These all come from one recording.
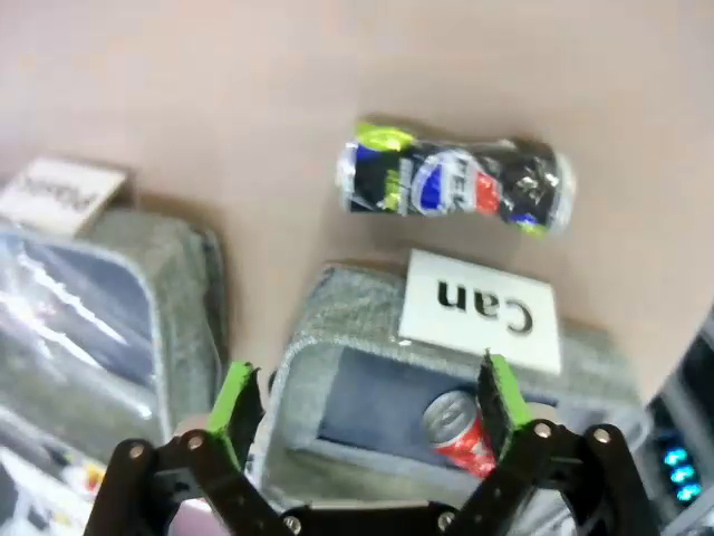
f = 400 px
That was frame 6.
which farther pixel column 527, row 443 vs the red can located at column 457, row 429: the red can located at column 457, row 429
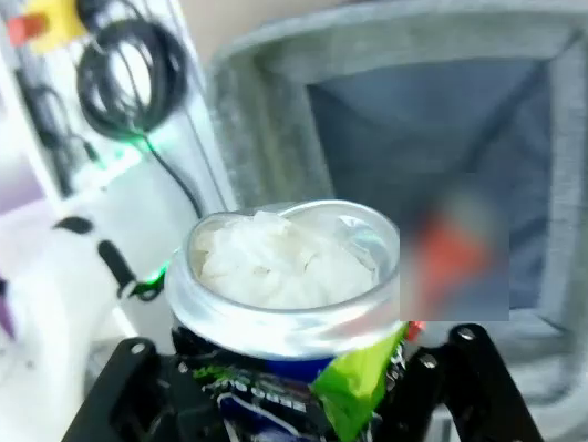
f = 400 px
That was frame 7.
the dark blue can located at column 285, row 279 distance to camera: 0.11 meters
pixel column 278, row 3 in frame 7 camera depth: 0.24 meters
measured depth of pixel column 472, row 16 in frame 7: 0.20 meters
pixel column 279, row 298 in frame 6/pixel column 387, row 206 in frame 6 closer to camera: pixel column 387, row 206 in frame 6
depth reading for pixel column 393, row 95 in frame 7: 0.25 meters
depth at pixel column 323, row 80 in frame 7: 0.25 meters
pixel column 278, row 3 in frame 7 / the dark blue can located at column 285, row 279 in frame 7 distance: 0.20 meters
